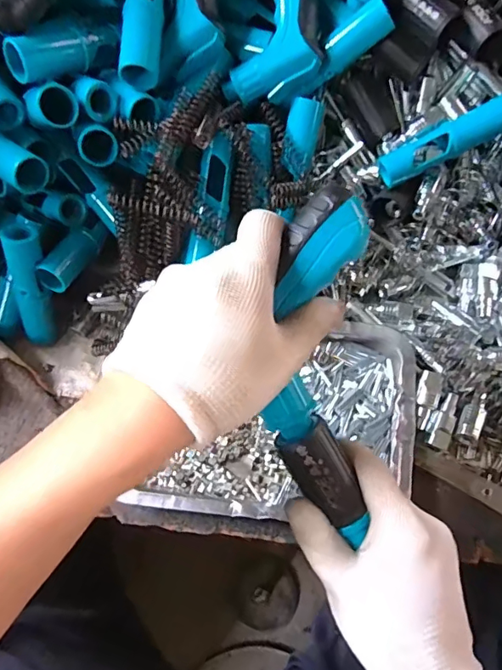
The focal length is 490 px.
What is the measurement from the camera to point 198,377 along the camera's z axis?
8.81 inches

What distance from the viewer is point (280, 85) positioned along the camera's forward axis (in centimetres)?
42.4

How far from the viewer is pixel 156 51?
1.303 ft

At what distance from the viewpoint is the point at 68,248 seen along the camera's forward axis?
440 millimetres

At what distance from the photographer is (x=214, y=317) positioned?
236 mm

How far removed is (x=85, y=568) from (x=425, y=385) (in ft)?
1.638

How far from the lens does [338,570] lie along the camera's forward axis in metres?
0.273

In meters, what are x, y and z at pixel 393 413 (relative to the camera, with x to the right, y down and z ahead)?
(0.126, 0.070, 0.421)

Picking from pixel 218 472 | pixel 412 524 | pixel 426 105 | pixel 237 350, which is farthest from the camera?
pixel 426 105

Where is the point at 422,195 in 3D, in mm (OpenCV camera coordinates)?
(160, -129, 450)

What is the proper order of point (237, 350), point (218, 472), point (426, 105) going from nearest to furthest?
point (237, 350)
point (218, 472)
point (426, 105)

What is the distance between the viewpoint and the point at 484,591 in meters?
0.485

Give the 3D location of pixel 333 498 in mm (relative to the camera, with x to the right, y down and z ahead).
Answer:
(48, 94, 275)

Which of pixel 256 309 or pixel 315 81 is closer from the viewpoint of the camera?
pixel 256 309

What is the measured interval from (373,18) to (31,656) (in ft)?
2.169

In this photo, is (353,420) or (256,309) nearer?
(256,309)

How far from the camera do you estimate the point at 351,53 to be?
42.6 centimetres

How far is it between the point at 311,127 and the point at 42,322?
30.8 centimetres

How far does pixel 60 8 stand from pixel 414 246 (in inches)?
14.31

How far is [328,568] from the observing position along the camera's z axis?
0.902 feet

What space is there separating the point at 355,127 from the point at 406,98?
0.200 feet

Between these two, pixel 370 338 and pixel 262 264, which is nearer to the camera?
pixel 262 264

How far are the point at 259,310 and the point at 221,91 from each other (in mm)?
282
